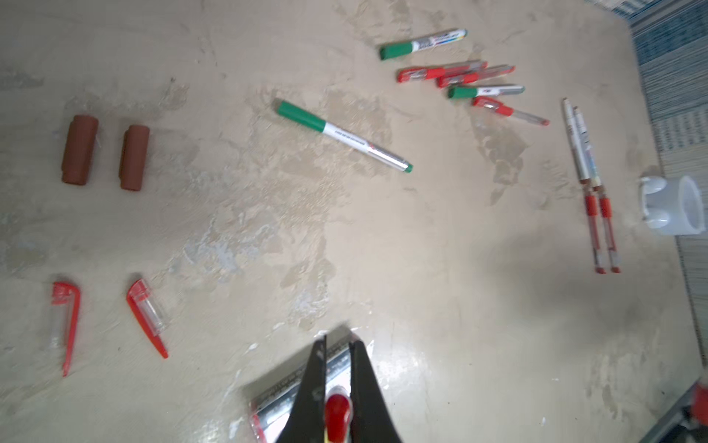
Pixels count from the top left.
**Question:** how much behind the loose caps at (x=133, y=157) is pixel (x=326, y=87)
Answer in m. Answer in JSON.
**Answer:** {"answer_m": 0.073}

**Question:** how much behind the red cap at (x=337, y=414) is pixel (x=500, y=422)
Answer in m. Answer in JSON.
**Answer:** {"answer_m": 0.214}

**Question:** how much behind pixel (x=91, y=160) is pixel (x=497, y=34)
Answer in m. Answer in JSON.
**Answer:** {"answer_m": 0.190}

